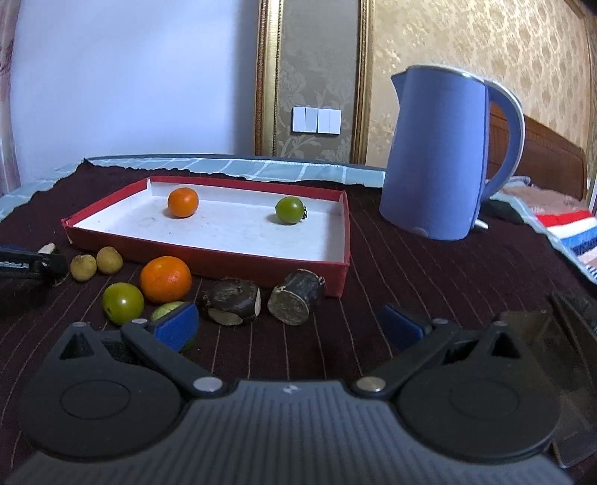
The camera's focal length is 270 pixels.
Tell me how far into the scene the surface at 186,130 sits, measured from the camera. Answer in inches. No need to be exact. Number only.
39
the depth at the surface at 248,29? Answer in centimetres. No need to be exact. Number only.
82
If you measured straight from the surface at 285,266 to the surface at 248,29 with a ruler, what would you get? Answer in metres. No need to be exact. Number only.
1.01
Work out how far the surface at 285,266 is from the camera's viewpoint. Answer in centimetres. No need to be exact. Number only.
22
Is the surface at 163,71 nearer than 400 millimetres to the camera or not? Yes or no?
No
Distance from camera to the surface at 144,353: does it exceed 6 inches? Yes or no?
No
